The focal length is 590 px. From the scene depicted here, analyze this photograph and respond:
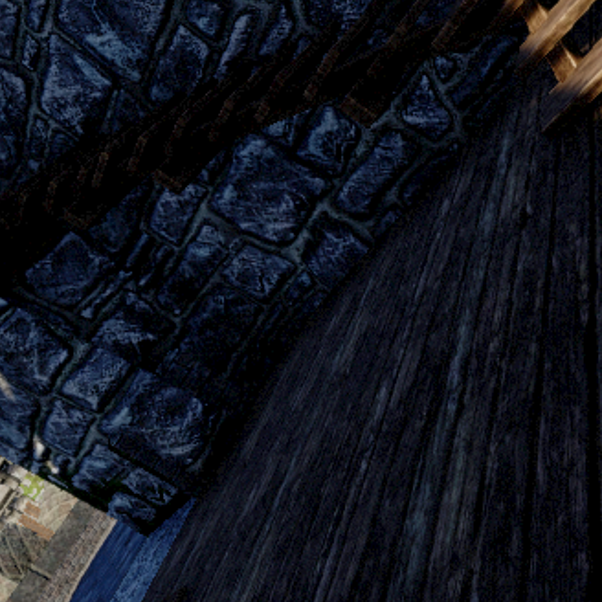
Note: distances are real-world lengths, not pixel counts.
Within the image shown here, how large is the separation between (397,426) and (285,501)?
1.00m

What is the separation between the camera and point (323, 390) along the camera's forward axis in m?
3.63

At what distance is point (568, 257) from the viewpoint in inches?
67.8

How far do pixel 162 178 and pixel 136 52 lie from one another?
4.66ft

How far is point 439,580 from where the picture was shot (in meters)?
1.44

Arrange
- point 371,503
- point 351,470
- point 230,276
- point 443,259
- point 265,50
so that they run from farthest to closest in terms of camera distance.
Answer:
point 230,276 → point 265,50 → point 443,259 → point 351,470 → point 371,503

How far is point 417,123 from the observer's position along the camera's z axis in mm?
4157

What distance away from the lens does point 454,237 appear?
300 centimetres

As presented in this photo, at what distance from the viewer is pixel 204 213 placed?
5.63 meters

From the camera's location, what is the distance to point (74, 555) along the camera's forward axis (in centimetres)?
1556

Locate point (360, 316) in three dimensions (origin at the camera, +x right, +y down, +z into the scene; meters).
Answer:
(0.41, 0.09, 3.89)

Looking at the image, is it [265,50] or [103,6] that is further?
[103,6]

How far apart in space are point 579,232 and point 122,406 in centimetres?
450

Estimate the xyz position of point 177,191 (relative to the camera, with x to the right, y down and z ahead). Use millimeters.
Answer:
(-802, -745, 3989)

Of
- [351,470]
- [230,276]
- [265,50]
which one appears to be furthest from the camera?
[230,276]

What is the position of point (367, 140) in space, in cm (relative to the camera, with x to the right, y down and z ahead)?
(53, -126, 442)

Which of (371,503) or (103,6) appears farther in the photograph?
(103,6)

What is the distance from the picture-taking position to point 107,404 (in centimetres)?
540

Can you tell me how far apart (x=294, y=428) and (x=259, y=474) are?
1.29ft

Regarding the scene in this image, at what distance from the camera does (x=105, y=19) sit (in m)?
4.57

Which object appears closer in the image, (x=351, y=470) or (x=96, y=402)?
(x=351, y=470)

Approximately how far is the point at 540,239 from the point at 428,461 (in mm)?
851

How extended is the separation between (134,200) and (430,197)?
3.08 metres
